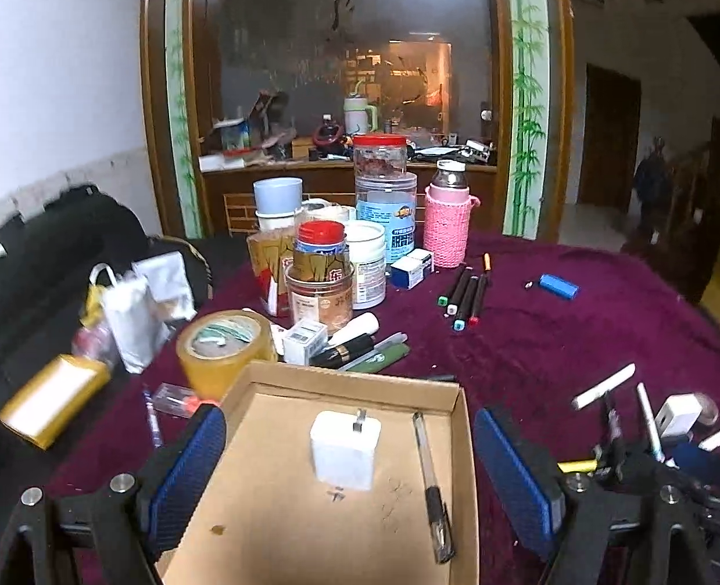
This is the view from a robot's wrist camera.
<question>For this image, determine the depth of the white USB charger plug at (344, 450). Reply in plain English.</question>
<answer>The depth is 22.7 centimetres.</answer>
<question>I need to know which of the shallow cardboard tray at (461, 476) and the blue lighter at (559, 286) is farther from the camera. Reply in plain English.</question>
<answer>That would be the blue lighter.</answer>
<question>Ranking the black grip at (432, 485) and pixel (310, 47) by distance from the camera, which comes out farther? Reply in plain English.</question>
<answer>Pixel (310, 47) is deeper.</answer>
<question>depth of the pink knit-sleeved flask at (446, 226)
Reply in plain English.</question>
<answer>58.2 centimetres or so.</answer>
